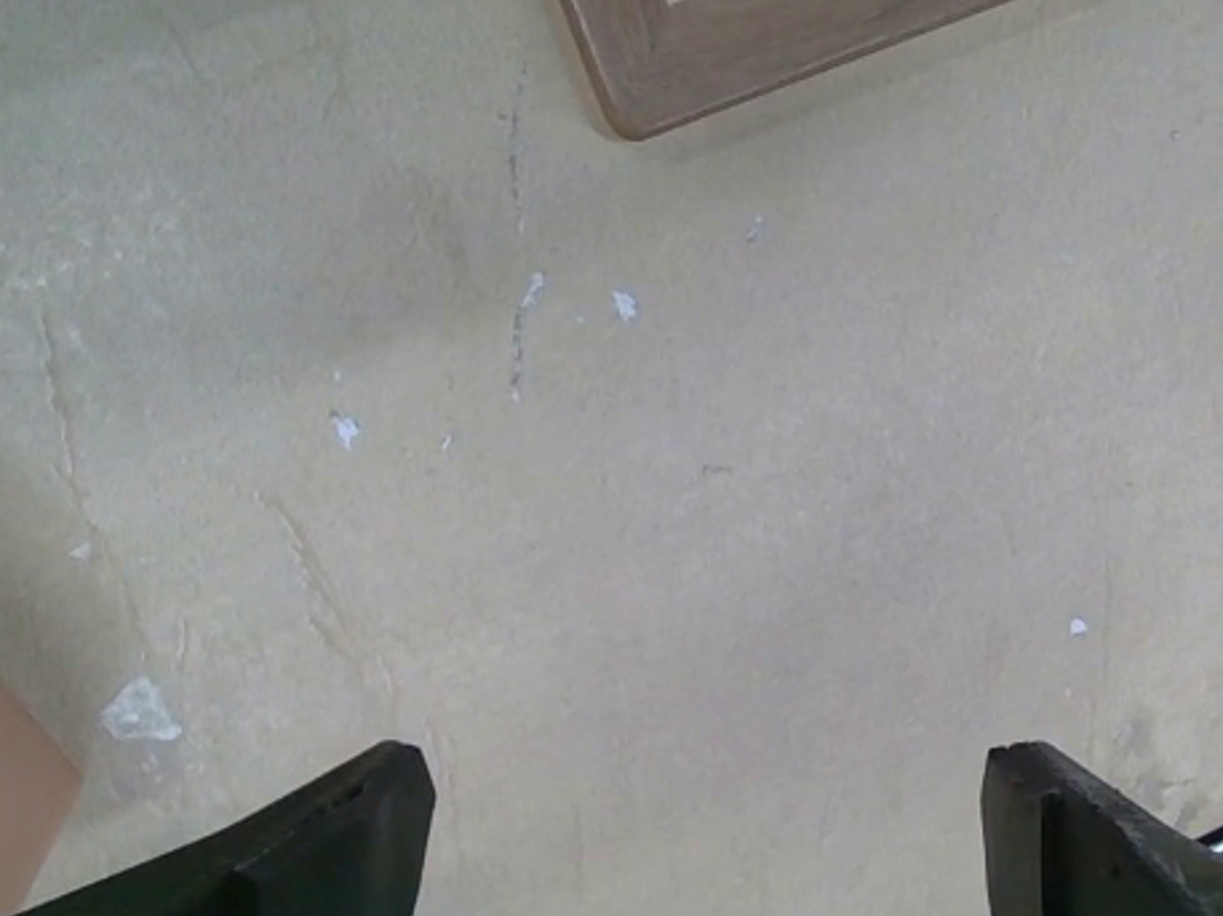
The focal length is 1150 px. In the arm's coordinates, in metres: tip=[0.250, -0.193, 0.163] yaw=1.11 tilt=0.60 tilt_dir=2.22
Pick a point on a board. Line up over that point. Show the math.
Board: at (703, 20)
Going straight down, the gripper lands at: (569, 500)
Offset right in the image ~ 0.028 m
Offset up in the image ~ 0.107 m
Image right, in the arm's axes = (cos(yaw), sin(yaw)) = (cos(1.11), sin(1.11)) = (0.445, 0.896)
Image up, in the arm's axes = (-sin(yaw), cos(yaw)) = (-0.896, 0.445)
Move = offset right * image right + offset up * image up = 0.028 * (0.445, 0.896) + 0.107 * (-0.896, 0.445) = (-0.083, 0.073) m
Target = tip + move = (0.250, -0.193) + (-0.083, 0.073) = (0.167, -0.120) m
Distance to move = sqrt((-0.083)**2 + 0.073**2) = 0.111 m
Lined up before the move (within 0.02 m)? 0.111 >= 0.02, so no
